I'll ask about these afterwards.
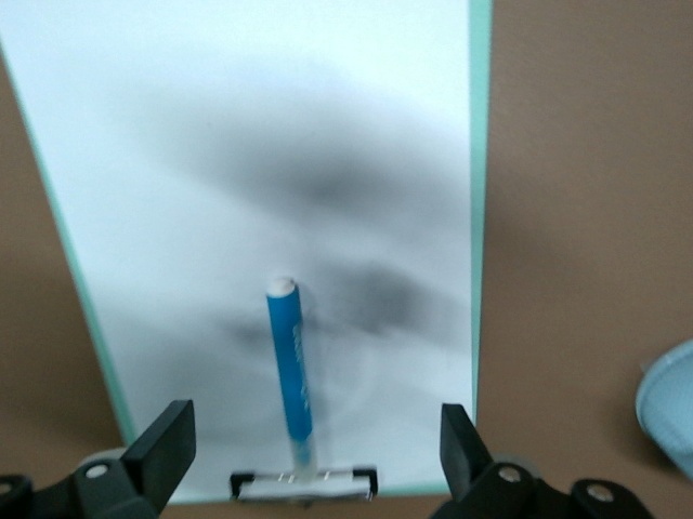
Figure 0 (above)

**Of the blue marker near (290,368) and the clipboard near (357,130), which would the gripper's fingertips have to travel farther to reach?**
clipboard

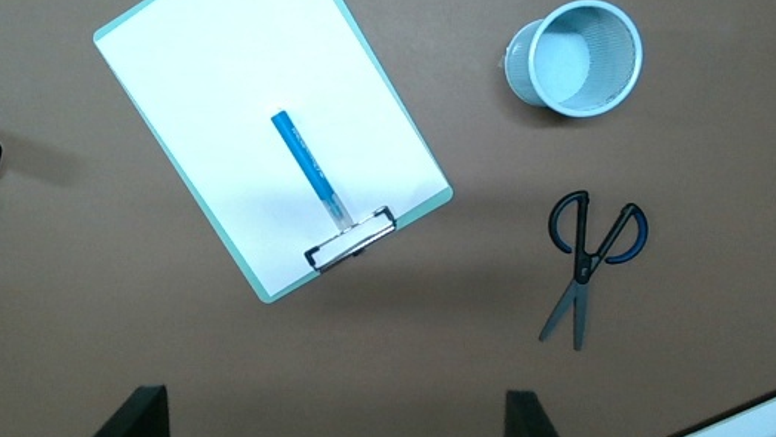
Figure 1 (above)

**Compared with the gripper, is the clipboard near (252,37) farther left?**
yes

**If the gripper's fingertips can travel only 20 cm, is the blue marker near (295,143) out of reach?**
yes

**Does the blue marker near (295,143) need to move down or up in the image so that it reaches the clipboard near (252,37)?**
up

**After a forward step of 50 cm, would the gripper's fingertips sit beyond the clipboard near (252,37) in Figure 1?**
yes

